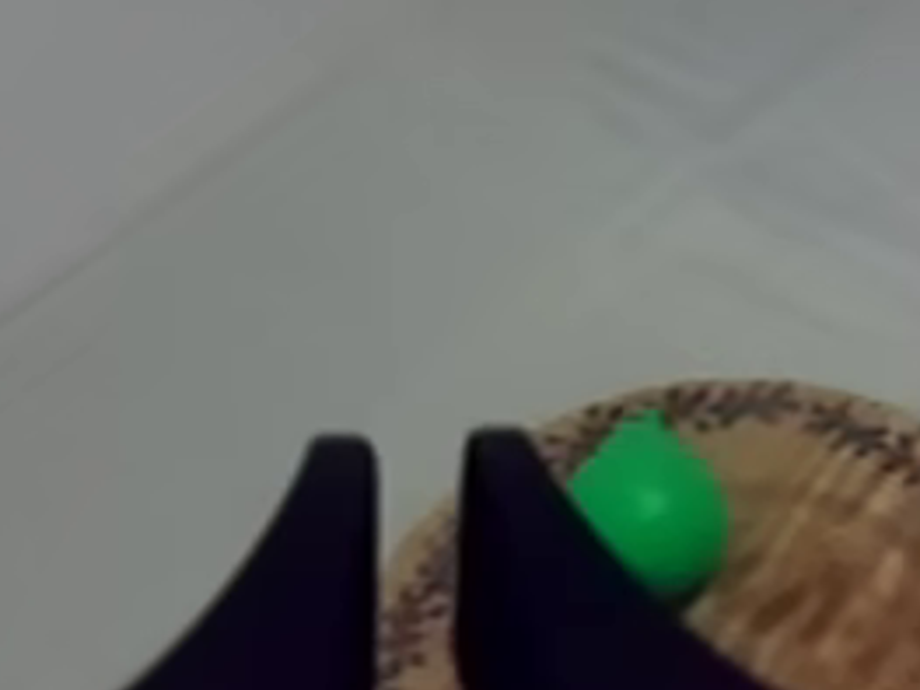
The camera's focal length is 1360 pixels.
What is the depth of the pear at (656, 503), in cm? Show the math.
Physical span ≈ 7.8 cm
Edge pixels: (594, 441), (723, 570)
Span in pixels = sqrt((723 - 594)^2 + (570 - 441)^2) = 182 px
Distance = focal length * physical span / span in pixels = 1360 * 7.8 / 182 = 58.3 cm
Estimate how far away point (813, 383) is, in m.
0.63
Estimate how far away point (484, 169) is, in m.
0.78
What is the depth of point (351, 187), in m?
0.79
